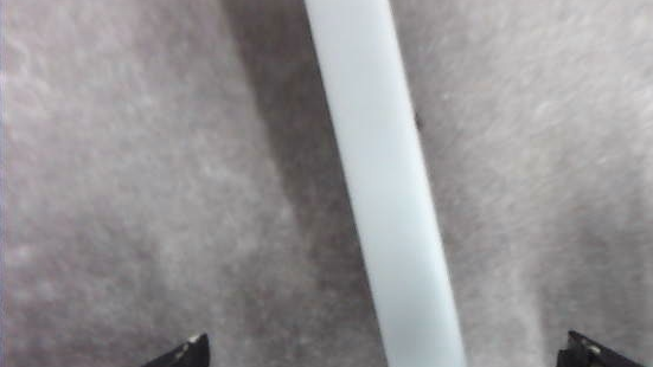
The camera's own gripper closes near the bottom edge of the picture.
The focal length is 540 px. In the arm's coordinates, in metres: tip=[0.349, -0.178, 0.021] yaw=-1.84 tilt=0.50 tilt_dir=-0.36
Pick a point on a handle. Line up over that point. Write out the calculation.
Handle: at (396, 266)
Going straight down, the gripper lands at: (386, 352)
Offset right in the picture ~ 0.002 m
Offset up in the picture ~ 0.020 m
Picture right, in the arm's axes = (cos(yaw), sin(yaw)) = (cos(-1.84), sin(-1.84)) = (-0.266, -0.964)
Picture up, in the arm's axes = (-sin(yaw), cos(yaw)) = (0.964, -0.266)
Move = offset right * picture right + offset up * picture up = 0.002 * (-0.266, -0.964) + 0.020 * (0.964, -0.266) = (0.019, -0.007) m
Target = tip + move = (0.349, -0.178) + (0.019, -0.007) = (0.368, -0.185) m
Distance to move = sqrt(0.019**2 + (-0.007)**2) = 0.02025 m
Lined up before moving (within 0.02 m)? 0.02025 >= 0.02, so no
